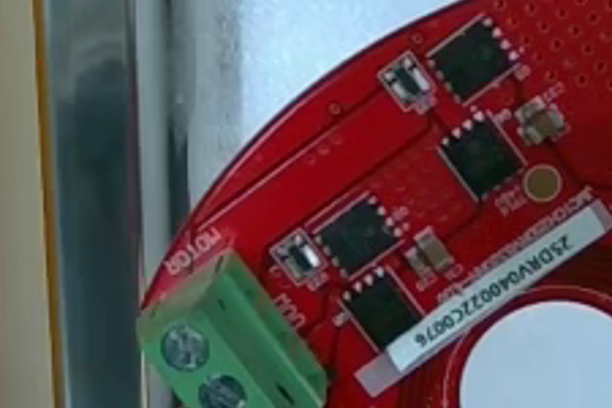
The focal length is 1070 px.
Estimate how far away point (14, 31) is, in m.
0.166
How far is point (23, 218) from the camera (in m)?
0.174
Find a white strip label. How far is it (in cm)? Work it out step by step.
Location: (591, 224)
Edge pixels: (363, 379), (605, 213)
Size in pixels = √((605 - 363)² + (379 - 213)²) = 293 px
Physical size ≈ 2.9 cm
Distance from the camera = focal length × physical size / size in pixels = 1070 × 2.9 / 293 = 10.6 cm
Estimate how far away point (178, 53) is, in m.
0.167
